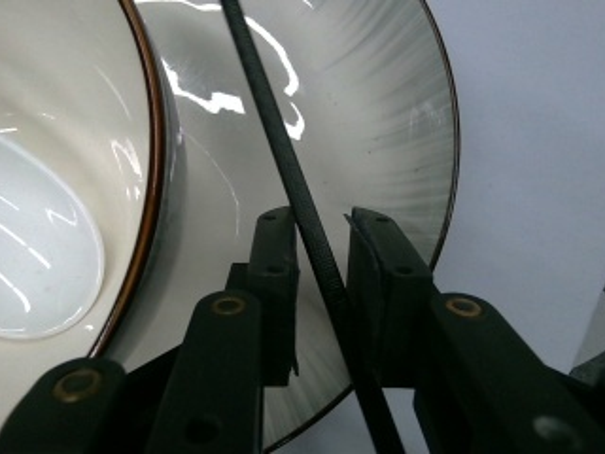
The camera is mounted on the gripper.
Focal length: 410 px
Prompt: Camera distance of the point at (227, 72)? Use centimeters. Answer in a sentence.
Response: That's 13.4 cm.

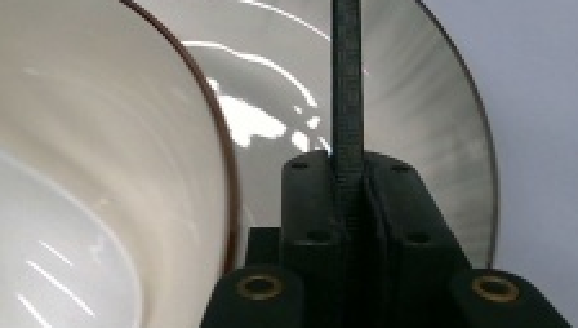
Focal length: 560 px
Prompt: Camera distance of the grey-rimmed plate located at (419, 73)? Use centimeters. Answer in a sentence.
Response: That's 16.5 cm.

